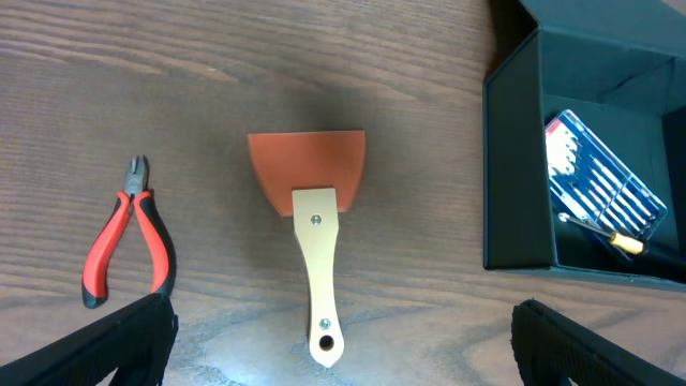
How much should the end effector move right or left, up or down, and forward or back to get to the box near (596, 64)? (Unit: inches) Just the number. Count right and up and forward as positive.
(8.4, 1.7, 9.5)
Is the orange-bladed scraper left or right of the robot hand?
left
How far into the scene is the orange-bladed scraper, counting from the camera? (Unit: inches) Just the number.
11.0
